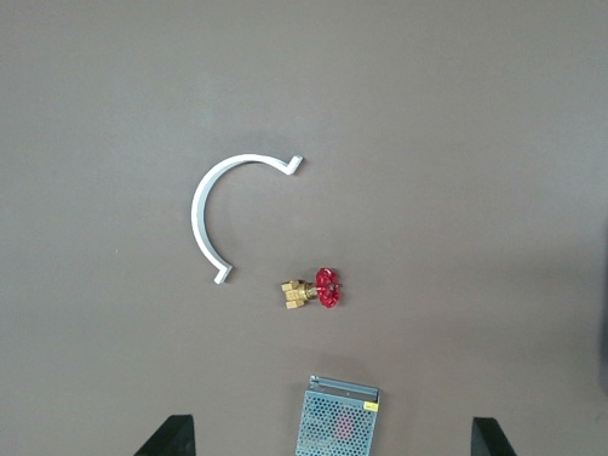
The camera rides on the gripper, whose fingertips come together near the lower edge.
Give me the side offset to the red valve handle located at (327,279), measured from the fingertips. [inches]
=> left by 1.4 inches
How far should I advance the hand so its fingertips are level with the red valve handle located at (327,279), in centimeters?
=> 44.0 centimeters
